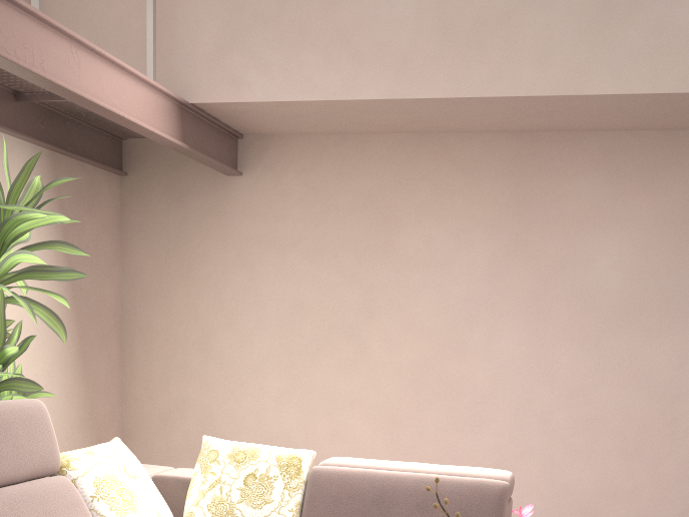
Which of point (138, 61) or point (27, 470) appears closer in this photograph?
point (27, 470)

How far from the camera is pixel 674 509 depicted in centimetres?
458

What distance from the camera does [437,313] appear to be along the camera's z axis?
16.4ft

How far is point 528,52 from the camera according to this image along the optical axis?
4310 mm

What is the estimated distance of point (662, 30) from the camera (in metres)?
4.18

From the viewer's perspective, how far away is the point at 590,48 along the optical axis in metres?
4.25

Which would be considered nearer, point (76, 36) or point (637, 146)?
point (76, 36)

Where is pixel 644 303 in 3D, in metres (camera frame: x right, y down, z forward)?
(1.51, 0.22, 4.73)

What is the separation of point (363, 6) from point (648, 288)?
6.19ft

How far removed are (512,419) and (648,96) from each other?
1636 mm

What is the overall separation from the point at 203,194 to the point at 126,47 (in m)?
0.88

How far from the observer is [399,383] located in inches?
197

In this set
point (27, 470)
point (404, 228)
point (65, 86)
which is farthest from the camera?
point (404, 228)

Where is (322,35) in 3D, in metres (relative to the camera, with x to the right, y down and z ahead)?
(-0.10, -0.94, 4.55)

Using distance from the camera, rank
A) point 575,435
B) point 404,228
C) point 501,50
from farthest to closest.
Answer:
point 404,228, point 575,435, point 501,50

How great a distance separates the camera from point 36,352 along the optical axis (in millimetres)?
4600

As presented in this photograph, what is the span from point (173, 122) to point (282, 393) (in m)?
1.52

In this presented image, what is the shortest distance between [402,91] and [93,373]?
2.22m

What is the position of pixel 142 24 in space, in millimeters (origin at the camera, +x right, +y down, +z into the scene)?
(-947, -1040, 4786)

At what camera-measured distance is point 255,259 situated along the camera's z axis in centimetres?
528

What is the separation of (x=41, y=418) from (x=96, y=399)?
7.11ft

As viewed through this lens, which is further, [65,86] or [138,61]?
[138,61]

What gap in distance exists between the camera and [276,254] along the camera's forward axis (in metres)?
5.24
